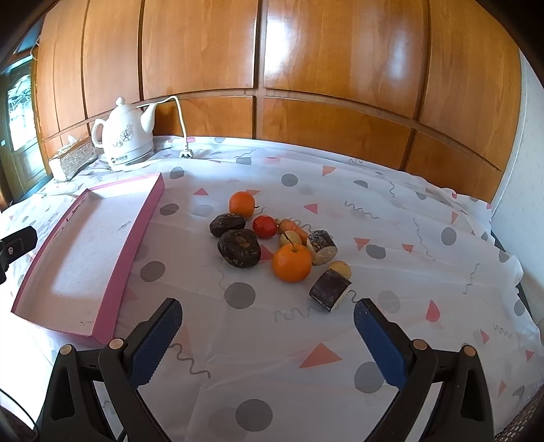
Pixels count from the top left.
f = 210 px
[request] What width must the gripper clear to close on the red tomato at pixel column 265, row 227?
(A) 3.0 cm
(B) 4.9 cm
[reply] (A) 3.0 cm
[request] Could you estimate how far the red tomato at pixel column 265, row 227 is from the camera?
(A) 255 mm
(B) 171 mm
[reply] (A) 255 mm
